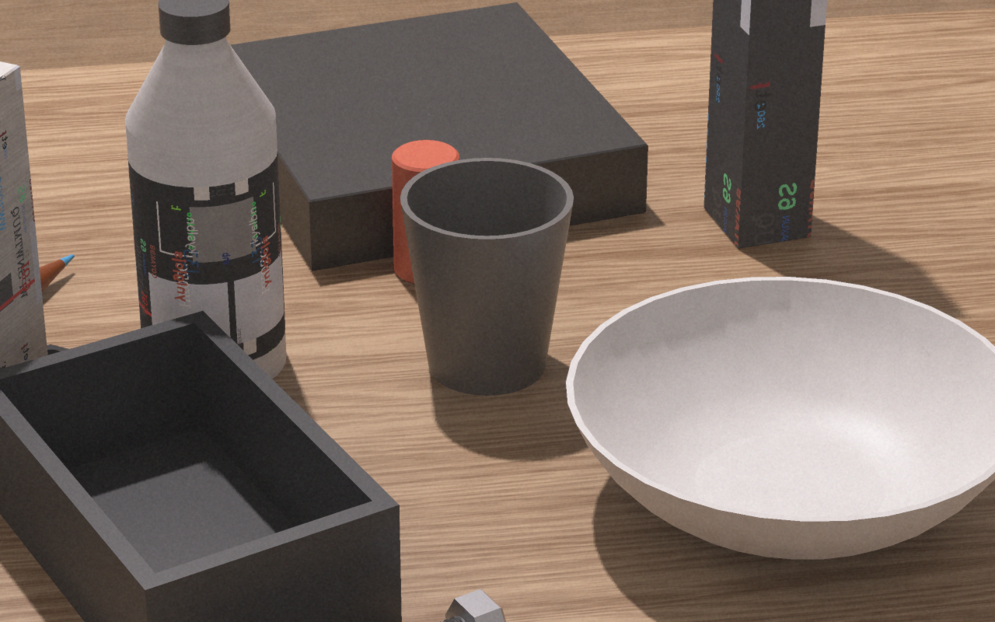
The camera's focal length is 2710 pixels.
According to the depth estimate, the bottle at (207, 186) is 1159 mm from the camera.
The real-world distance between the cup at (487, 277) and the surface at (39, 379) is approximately 196 mm.
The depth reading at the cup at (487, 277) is 1173 mm.
